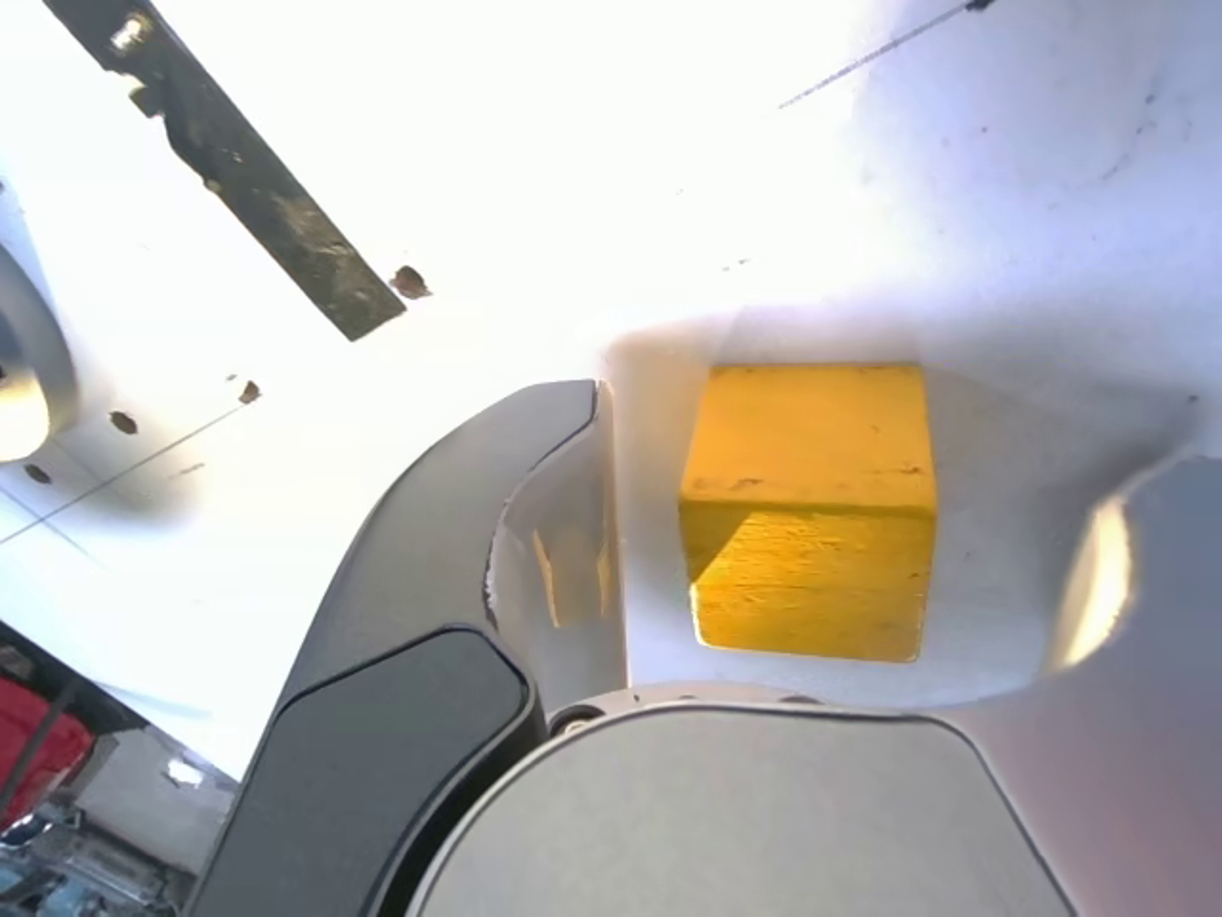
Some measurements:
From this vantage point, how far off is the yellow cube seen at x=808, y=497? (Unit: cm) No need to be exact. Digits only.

11

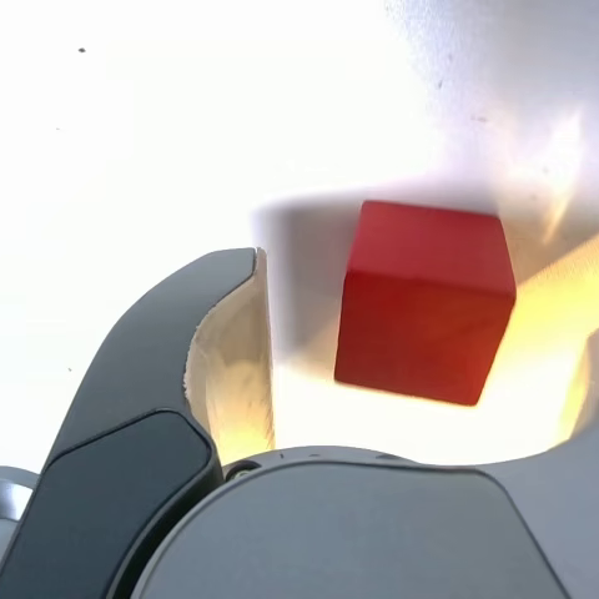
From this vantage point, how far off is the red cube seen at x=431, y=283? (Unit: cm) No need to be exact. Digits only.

11

